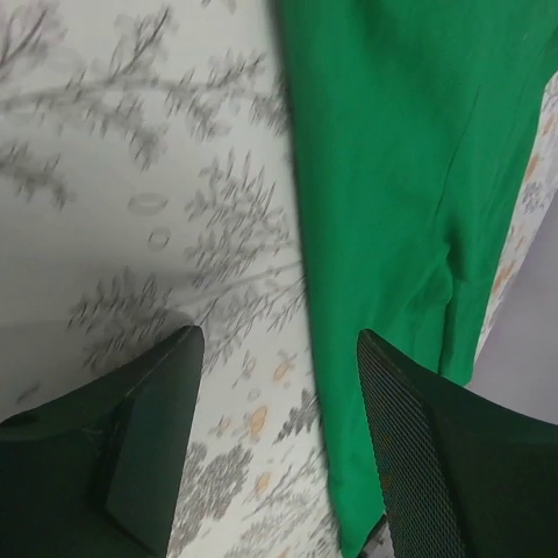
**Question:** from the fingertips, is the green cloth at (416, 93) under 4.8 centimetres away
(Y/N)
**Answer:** N

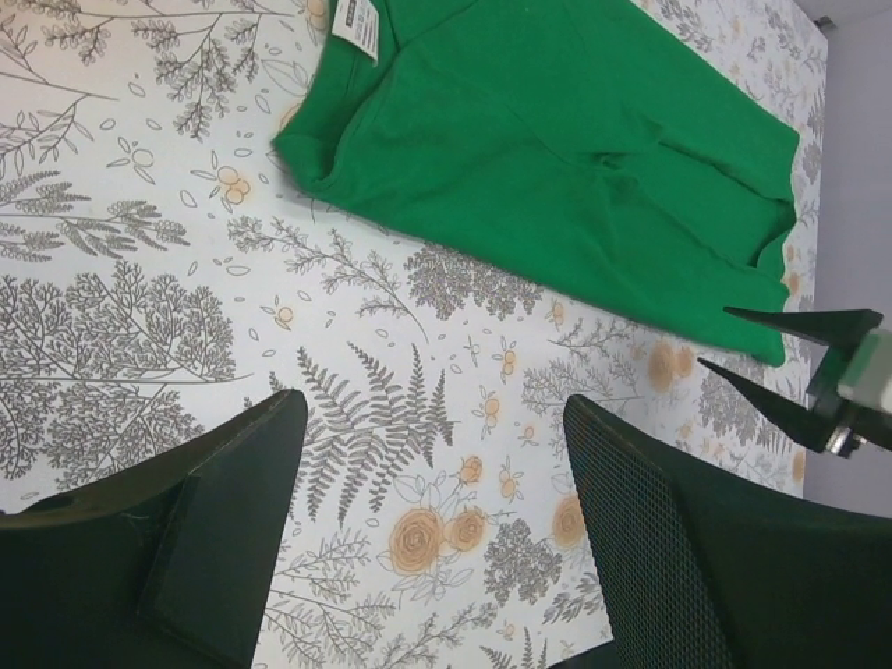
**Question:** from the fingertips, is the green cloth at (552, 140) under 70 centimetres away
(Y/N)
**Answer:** Y

